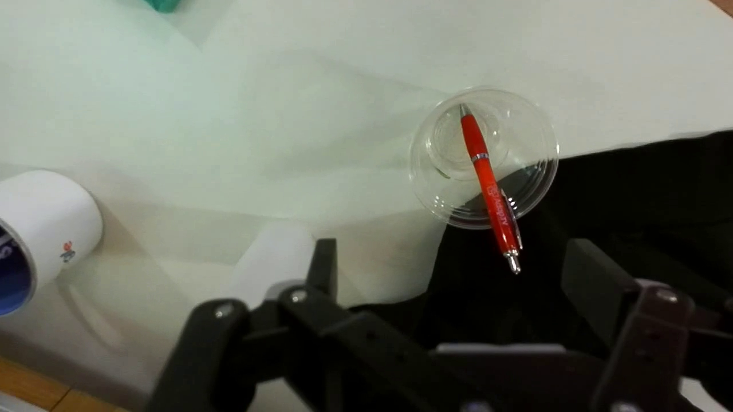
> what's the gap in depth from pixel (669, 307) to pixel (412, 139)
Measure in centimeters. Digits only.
23.3
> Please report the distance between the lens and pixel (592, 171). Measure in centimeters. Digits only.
33.7
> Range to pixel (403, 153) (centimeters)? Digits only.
34.8
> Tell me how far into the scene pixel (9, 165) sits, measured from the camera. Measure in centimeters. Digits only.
37.1
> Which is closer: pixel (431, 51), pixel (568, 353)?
pixel (568, 353)
